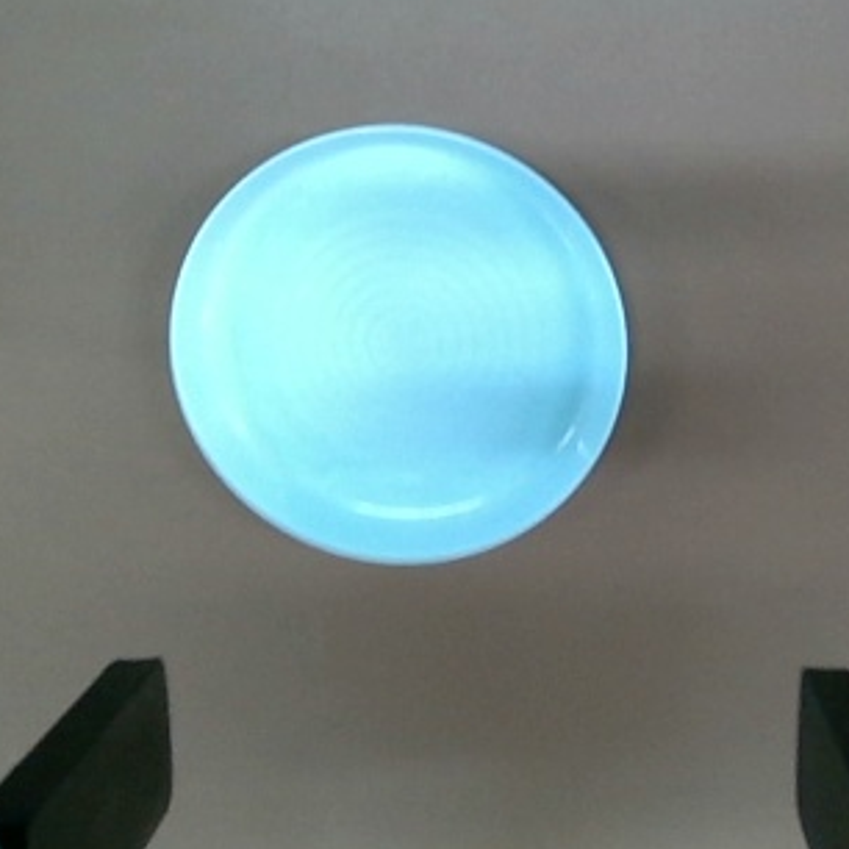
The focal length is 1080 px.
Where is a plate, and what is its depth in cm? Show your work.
Pixel: (400, 314)
Opposite edges: (170, 344), (625, 344)
Size in pixels = 625 - 170 = 455 px
Actual size ≈ 18.9 cm
Depth = focal length * actual size / size in pixels = 1080 * 18.9 / 455 = 44.9 cm
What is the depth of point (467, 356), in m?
0.452
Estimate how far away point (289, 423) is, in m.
0.457
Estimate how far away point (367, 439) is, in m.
0.460
